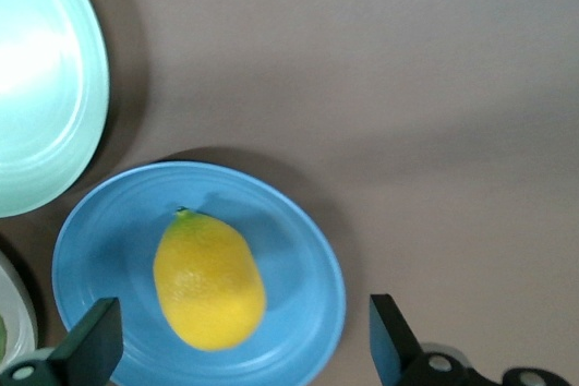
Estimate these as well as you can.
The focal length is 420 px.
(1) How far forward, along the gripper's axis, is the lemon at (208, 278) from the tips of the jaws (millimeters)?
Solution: 70 mm
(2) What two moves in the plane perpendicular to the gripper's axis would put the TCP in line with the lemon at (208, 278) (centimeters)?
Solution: left 2.5 cm, then down 2.1 cm
